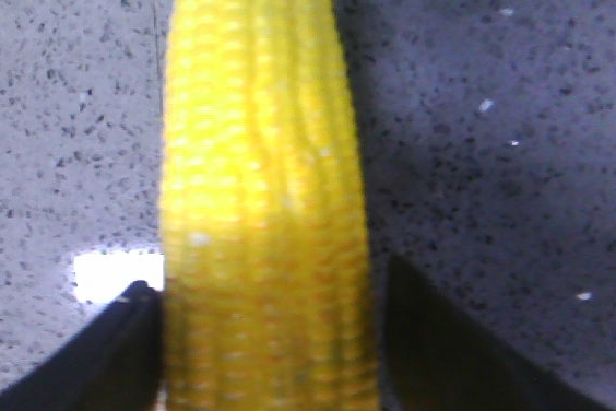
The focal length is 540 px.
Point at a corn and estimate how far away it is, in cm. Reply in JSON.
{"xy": [271, 354], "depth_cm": 10.2}
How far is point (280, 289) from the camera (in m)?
0.11
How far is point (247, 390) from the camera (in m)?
0.10
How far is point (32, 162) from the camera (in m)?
0.16
